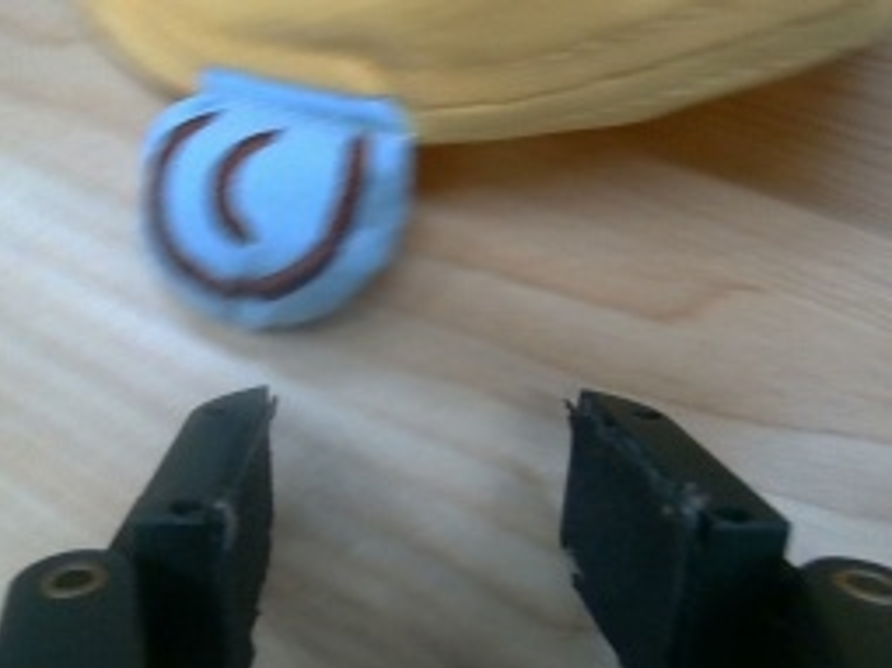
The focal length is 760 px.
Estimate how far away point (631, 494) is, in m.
0.080
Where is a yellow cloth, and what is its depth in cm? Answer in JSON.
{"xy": [515, 54], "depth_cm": 9.3}
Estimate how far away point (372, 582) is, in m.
0.109
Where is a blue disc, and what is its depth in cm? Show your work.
Location: (281, 201)
Opposite edges: (142, 181), (400, 230)
Size in the image = √((400 − 142)² + (230 − 181)²) = 263 px
Physical size ≈ 4.1 cm
Distance = focal length × physical size ÷ size in the image = 760 × 4.1 ÷ 263 = 11.8 cm
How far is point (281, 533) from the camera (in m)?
0.112
